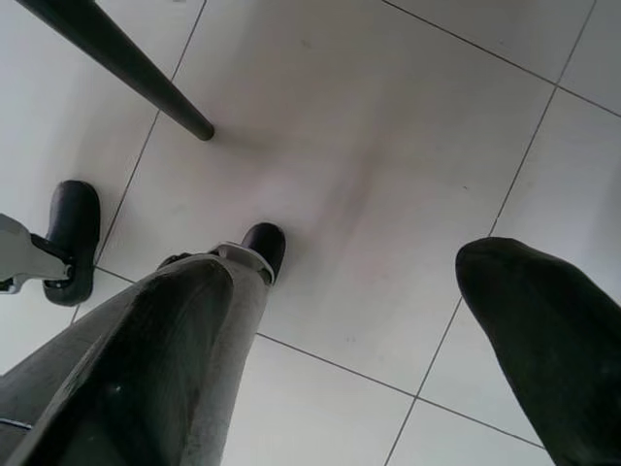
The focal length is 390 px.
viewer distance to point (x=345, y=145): 60.3 centimetres
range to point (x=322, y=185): 60.5 centimetres
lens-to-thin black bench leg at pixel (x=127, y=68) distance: 30.1 centimetres
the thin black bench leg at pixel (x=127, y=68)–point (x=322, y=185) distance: 34.8 centimetres
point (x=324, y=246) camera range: 61.1 centimetres
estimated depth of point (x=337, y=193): 60.7 centimetres
